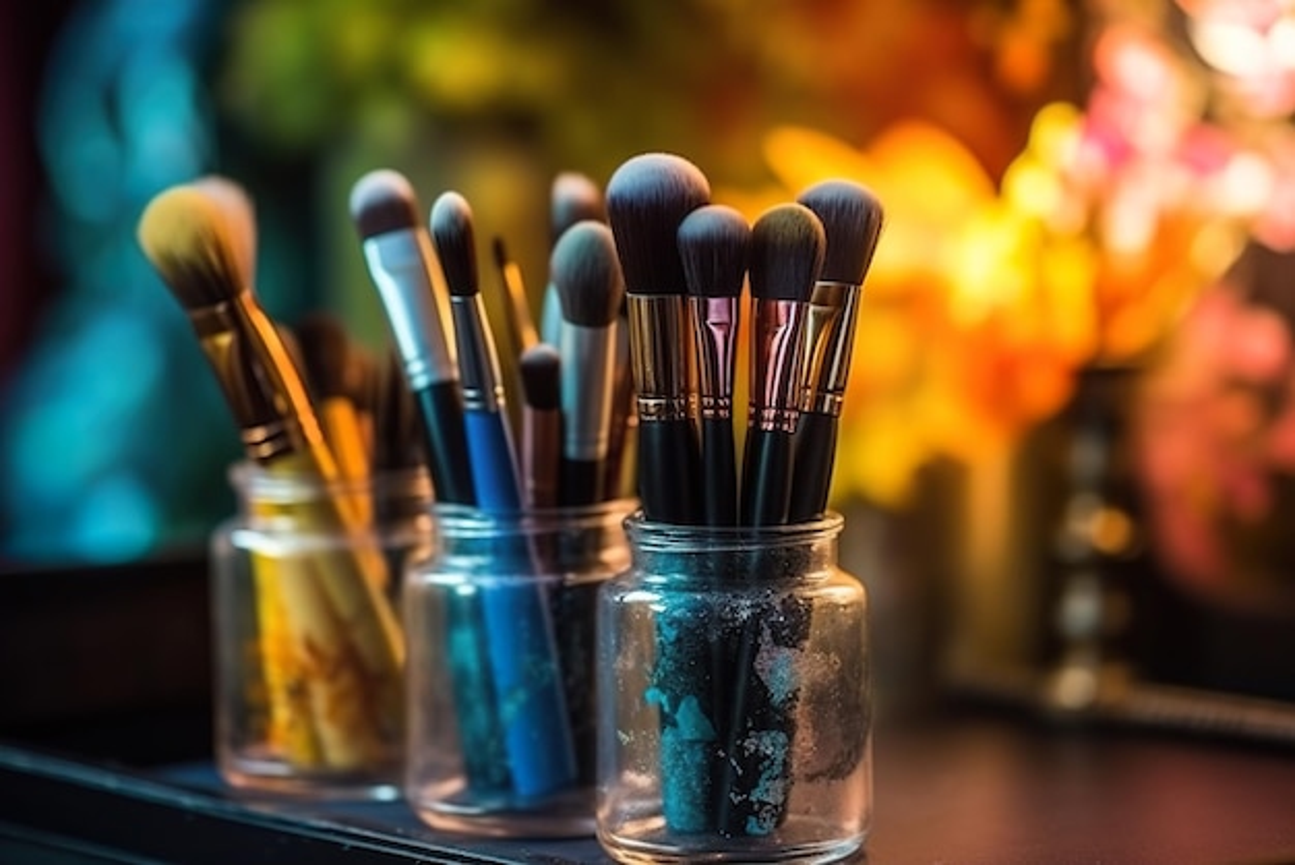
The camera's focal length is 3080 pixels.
* **true length of the makeup brush at <768, 508>:** 16.0 cm.
* **the clear glass jar at <507, 667> len:** 8.9 cm.
* **the glass jar rim at <729, 534> span:** 5.5 cm.
* **length estimate for the blue brush handle at <518, 632>:** 10.6 cm.
* **the makeup brush at <768, 508> depth (from camera):** 79.4 cm.
